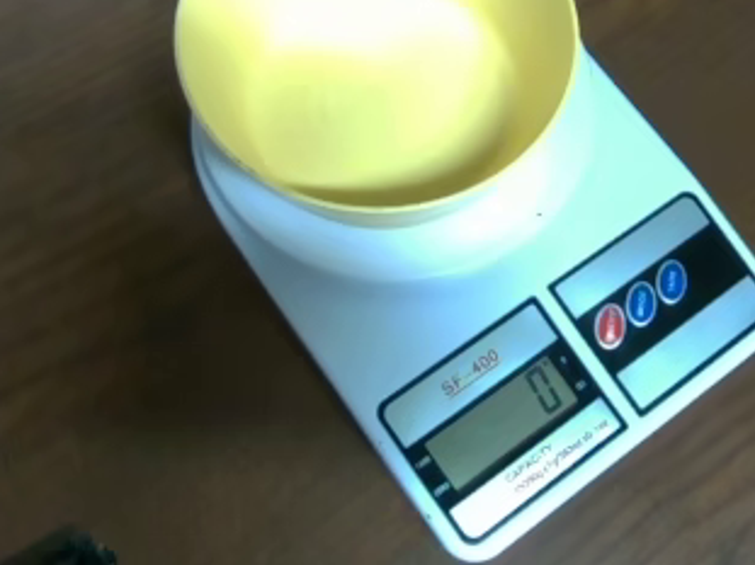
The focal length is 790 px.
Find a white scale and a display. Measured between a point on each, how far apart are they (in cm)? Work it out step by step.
White scale: at (525, 323), depth ~ 27.3 cm
Display: at (515, 411), depth ~ 26.6 cm
Offset across the image ~ 2.9 cm
Depth offset = 27.3 - 26.6 = 0.7 cm
Straight-line distance = sqrt(offset across the image**2 + depth offset**2) = sqrt(2.9**2 + 0.7**2) = 3.0 cm
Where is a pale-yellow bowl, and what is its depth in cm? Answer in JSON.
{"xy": [375, 32], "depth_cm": 27.9}
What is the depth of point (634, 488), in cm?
27.8
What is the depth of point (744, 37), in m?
0.342
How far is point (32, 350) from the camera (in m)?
0.278
